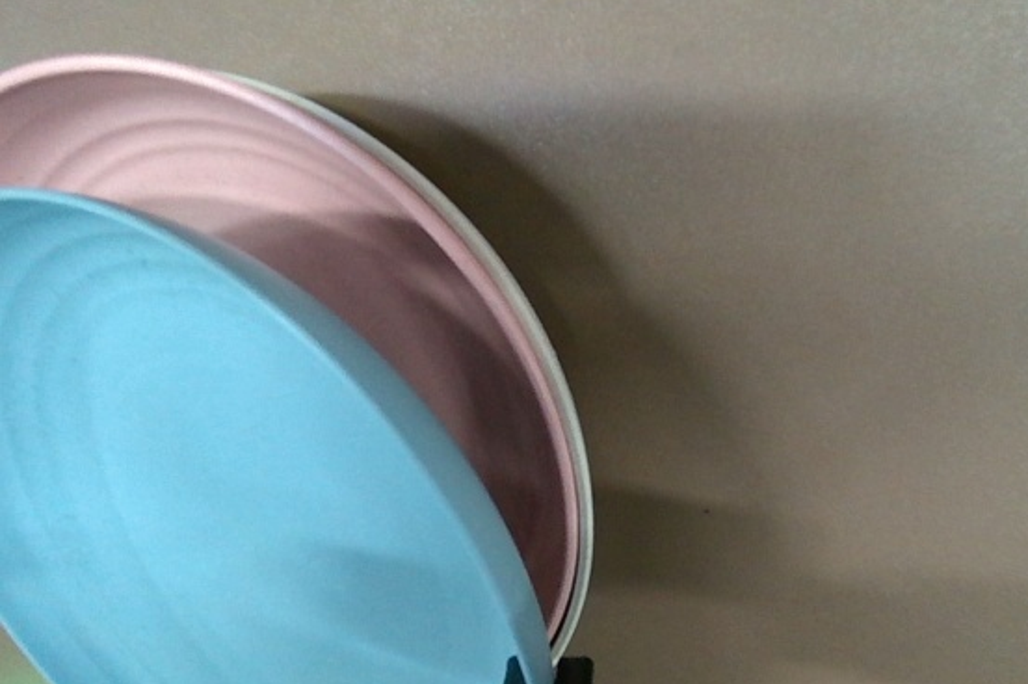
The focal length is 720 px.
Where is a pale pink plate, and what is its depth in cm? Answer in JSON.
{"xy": [374, 263], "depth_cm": 16.8}
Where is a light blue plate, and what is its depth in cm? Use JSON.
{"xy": [242, 541], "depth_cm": 18.9}
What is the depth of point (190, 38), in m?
0.187
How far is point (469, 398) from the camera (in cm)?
18.0
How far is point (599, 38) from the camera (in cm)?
15.4
